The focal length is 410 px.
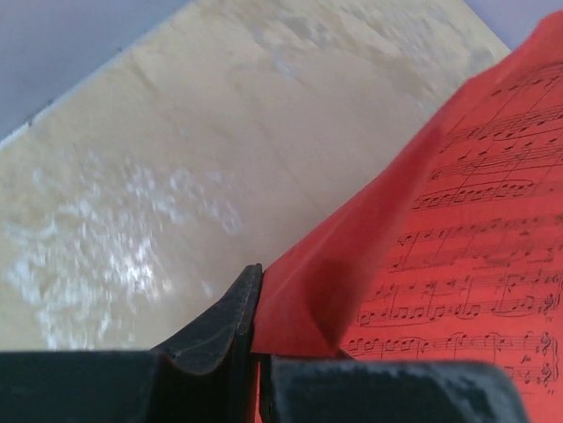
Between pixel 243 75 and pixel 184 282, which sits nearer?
pixel 184 282

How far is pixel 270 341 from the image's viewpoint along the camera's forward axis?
0.081 m

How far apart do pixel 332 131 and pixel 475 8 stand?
14.3 cm

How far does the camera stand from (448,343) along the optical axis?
20.8 cm

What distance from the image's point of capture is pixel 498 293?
0.669 ft

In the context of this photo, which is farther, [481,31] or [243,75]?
[481,31]

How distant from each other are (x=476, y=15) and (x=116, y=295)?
294mm

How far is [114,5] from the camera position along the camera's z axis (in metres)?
0.222

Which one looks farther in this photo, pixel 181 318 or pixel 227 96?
pixel 227 96

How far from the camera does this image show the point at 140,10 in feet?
0.770

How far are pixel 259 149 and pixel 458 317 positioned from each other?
0.141m

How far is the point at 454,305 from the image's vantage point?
0.674ft

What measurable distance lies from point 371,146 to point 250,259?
101 millimetres

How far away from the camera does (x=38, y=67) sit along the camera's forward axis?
0.213 meters

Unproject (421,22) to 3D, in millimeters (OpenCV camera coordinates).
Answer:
(94, -126, 268)

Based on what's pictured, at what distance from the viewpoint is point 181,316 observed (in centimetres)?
21.6

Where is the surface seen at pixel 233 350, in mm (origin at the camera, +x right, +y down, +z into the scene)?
(-9, 25, 74)
